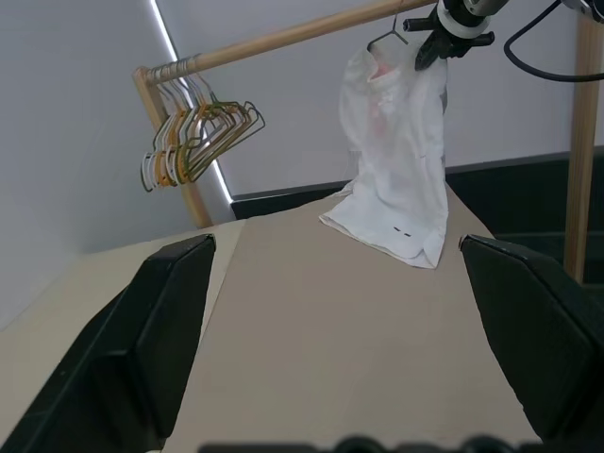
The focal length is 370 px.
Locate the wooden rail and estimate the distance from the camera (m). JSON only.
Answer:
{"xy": [282, 37], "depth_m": 0.647}

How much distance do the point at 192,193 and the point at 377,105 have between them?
1.322 ft

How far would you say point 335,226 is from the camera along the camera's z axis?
2.069ft

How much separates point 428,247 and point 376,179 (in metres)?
0.194

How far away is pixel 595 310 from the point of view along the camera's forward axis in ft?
0.207

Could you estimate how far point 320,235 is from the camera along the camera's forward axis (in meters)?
0.615

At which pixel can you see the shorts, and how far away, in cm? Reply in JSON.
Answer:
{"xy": [395, 170], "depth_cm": 61.2}

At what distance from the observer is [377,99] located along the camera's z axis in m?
0.606

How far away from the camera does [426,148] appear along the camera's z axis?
0.541 m

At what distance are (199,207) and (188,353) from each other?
73.2cm

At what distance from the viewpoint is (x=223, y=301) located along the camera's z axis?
517 millimetres

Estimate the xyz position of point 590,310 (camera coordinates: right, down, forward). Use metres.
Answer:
(0.050, 0.014, 0.063)

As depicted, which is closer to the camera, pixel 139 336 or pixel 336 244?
pixel 139 336

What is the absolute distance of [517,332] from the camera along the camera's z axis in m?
0.078

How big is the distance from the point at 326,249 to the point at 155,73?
0.452 metres

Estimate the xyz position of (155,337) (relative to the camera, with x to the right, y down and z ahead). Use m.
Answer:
(-0.025, 0.019, 0.064)

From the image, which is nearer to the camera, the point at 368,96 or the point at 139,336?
the point at 139,336

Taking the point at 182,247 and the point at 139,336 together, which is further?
the point at 182,247

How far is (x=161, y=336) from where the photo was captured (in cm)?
6.7
